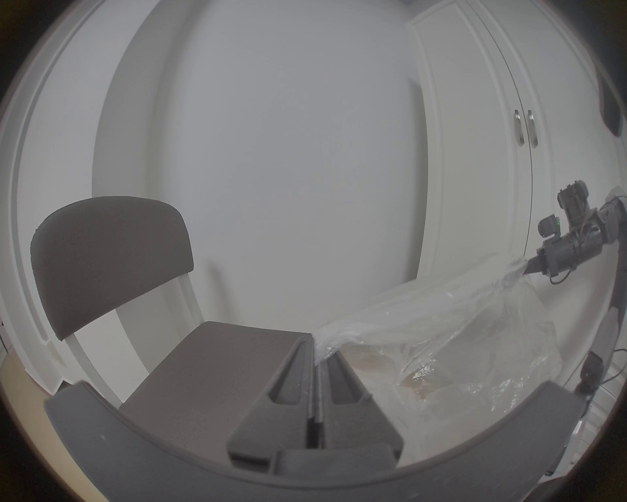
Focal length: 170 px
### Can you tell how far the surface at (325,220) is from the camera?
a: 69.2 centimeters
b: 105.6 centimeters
a

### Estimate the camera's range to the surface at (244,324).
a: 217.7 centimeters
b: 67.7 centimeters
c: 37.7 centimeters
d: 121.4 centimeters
b

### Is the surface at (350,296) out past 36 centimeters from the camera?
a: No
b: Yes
b

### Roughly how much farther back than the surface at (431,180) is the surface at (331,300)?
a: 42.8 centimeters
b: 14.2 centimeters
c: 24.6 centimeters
c

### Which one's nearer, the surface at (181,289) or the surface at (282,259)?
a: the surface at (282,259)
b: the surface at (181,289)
b

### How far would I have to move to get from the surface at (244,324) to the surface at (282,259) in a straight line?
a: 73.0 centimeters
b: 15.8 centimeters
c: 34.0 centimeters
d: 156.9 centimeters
c

